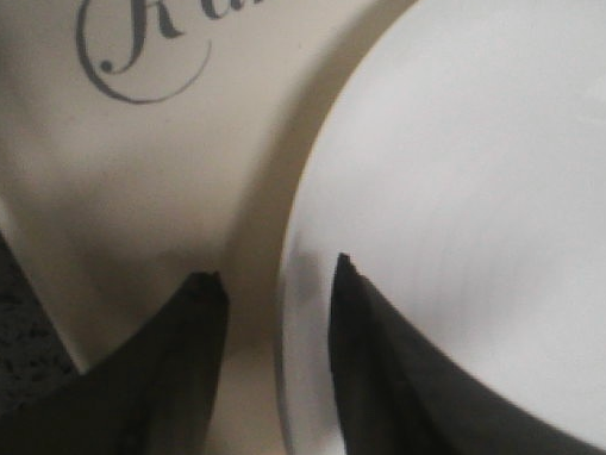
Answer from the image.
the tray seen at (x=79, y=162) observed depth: 0.12 m
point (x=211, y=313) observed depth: 0.11 m
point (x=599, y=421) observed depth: 0.17 m
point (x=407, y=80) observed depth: 0.14 m
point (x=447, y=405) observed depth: 0.08 m
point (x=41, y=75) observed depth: 0.12 m
